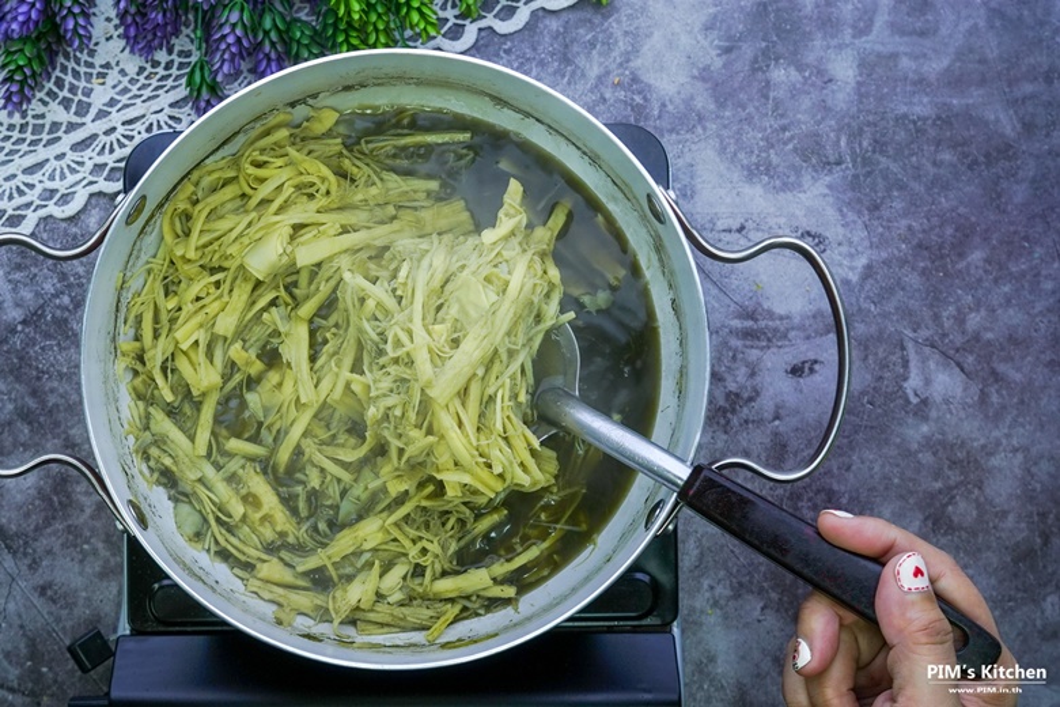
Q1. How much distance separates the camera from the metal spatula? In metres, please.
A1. 0.631 metres

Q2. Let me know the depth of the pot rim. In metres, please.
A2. 0.717 metres

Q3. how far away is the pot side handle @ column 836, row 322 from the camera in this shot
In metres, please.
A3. 0.704 metres

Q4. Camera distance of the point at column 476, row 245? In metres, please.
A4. 0.722 metres

